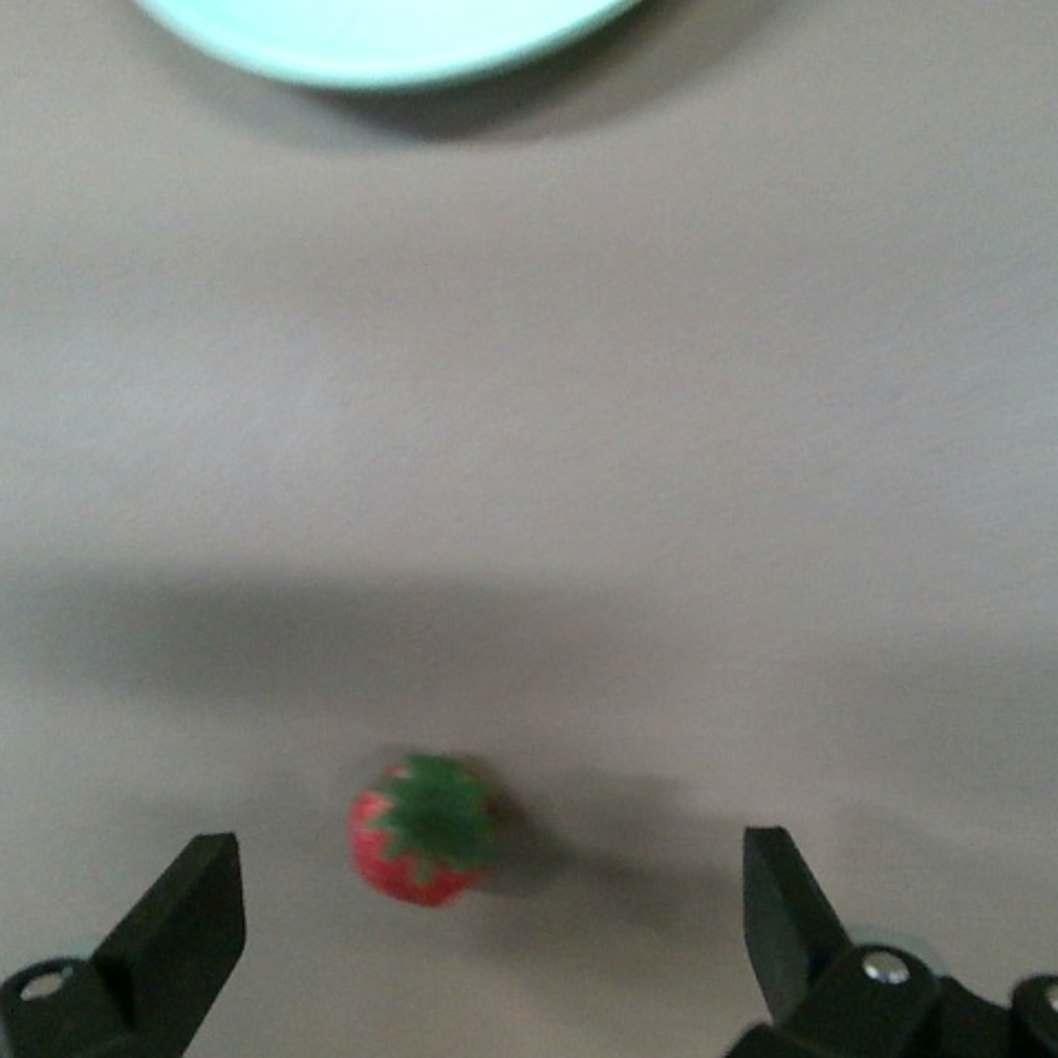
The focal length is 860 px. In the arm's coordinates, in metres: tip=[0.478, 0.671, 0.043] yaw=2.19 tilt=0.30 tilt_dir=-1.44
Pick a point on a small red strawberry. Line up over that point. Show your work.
Small red strawberry: pixel (419, 825)
Spot straight below the gripper: (544, 788)
Gap right in the image ≈ -0.024 m
Gap up in the image ≈ -0.005 m
Image right, in the arm's axes = (cos(yaw), sin(yaw)) = (cos(2.19), sin(2.19)) = (-0.580, 0.814)
Image up, in the arm's axes = (-sin(yaw), cos(yaw)) = (-0.814, -0.580)
Move = gap right · image right + gap up · image up = -0.024 · (-0.580, 0.814) + (-0.005) · (-0.814, -0.580) = (0.018, -0.017) m
Target = tip + move = (0.478, 0.671) + (0.018, -0.017) = (0.496, 0.654) m
Length of the move = √(0.018² + (-0.017)²) = 0.025 m
Already lined up (within 0.02 m)? 0.025 ≥ 0.02, so no
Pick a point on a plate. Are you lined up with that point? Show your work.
Plate: pixel (360, 45)
Spot straight below the gripper: (544, 788)
Gap right in the image ≈ -0.038 m
Gap up in the image ≈ 0.176 m
Image right, in the arm's axes = (cos(yaw), sin(yaw)) = (cos(2.19), sin(2.19)) = (-0.580, 0.814)
Image up, in the arm's axes = (-sin(yaw), cos(yaw)) = (-0.814, -0.580)
Move = gap right · image right + gap up · image up = -0.038 · (-0.580, 0.814) + 0.176 · (-0.814, -0.580) = (-0.121, -0.133) m
Target = tip + move = (0.478, 0.671) + (-0.121, -0.133) = (0.357, 0.538) m
Length of the move = √((-0.121)² + (-0.133)²) = 0.180 m
Lined up (within 0.02 m)? 0.180 ≥ 0.02, so no
